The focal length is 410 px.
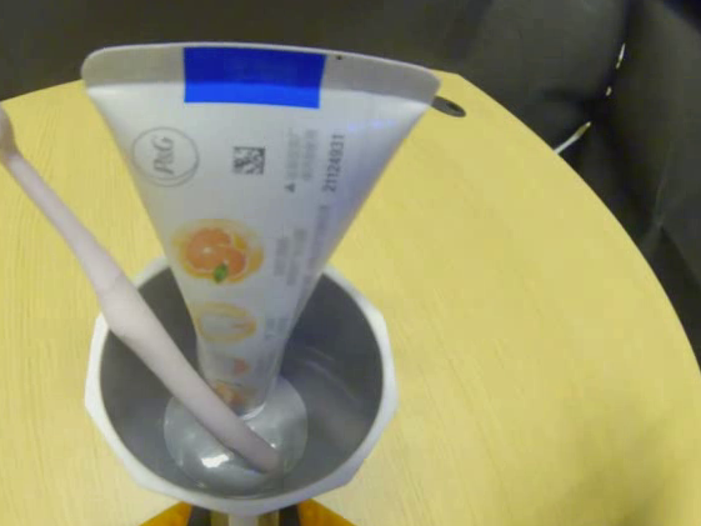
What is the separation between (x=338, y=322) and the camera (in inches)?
4.66

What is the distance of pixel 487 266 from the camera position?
321 mm

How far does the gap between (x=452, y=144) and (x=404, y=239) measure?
201mm

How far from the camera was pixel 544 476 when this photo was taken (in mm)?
223

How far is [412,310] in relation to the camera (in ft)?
0.882

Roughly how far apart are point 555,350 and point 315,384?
0.242 metres

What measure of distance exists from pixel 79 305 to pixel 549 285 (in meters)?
0.372

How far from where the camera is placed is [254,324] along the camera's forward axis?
87 mm

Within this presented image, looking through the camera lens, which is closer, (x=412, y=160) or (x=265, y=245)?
(x=265, y=245)

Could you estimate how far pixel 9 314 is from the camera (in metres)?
0.179

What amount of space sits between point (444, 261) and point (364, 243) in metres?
0.066

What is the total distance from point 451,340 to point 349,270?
88mm

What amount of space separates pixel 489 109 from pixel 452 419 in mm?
533

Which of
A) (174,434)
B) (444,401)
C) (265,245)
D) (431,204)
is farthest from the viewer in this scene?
(431,204)

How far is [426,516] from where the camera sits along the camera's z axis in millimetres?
184

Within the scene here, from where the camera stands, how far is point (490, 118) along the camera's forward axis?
53.7cm

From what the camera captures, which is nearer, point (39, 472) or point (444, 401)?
point (39, 472)

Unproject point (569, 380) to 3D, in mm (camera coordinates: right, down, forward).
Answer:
(185, 92, 280)

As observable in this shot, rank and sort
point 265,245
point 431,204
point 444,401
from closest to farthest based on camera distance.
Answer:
point 265,245 → point 444,401 → point 431,204

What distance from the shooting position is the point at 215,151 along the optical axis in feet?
0.173

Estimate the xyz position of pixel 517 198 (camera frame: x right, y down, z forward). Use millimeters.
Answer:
(185, -87, 408)

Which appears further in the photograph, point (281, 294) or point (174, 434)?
point (174, 434)

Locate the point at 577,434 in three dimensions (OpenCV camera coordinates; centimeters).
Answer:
(19.1, 13.3, 25.3)
